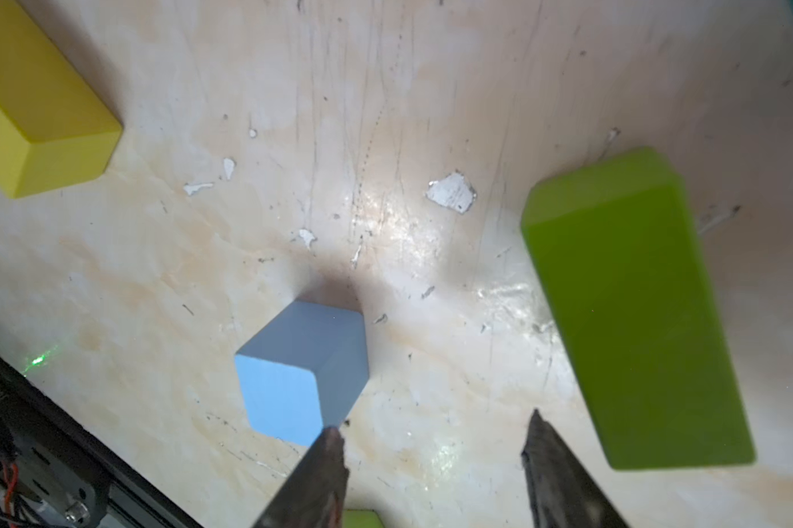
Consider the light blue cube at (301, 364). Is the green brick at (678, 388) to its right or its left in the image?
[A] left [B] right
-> B
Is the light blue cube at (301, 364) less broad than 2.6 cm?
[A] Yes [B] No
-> B
